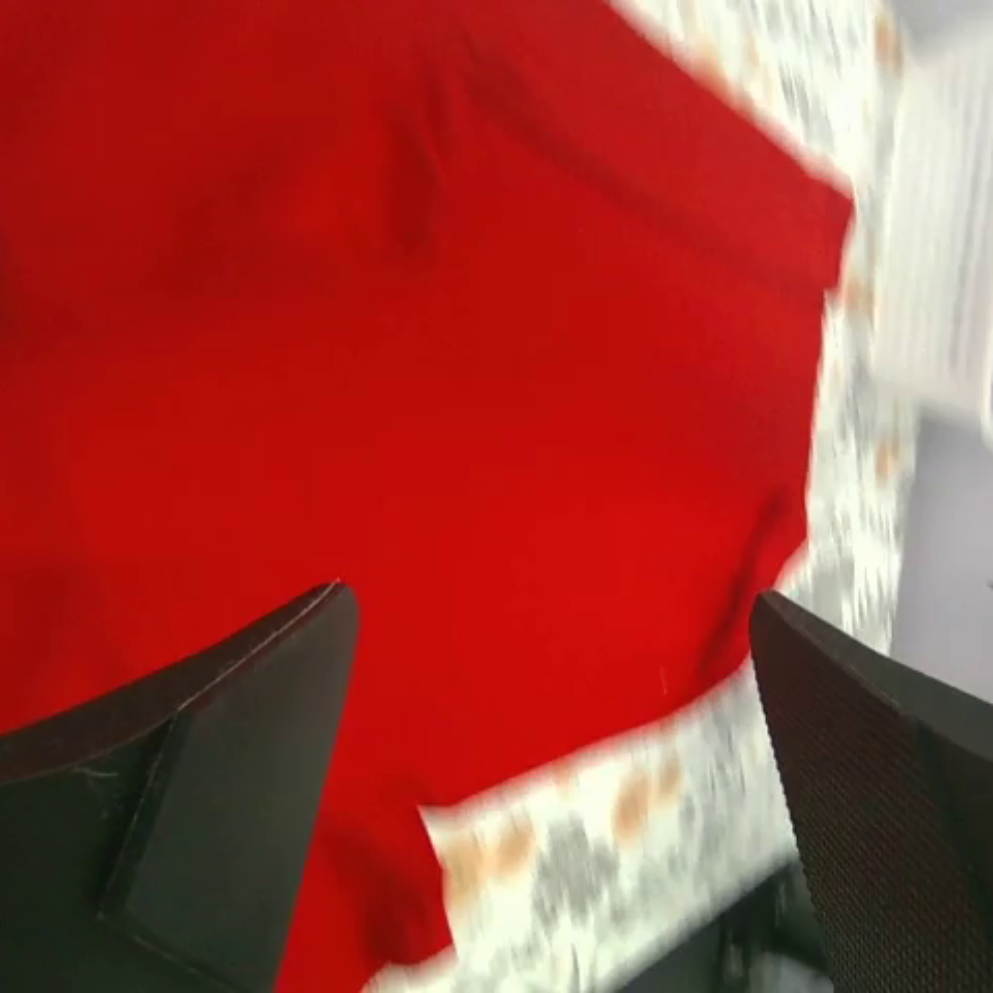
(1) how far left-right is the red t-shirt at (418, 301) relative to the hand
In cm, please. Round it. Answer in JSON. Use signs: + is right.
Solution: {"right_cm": -5}
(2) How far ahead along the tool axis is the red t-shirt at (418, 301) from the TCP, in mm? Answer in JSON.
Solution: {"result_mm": 168}
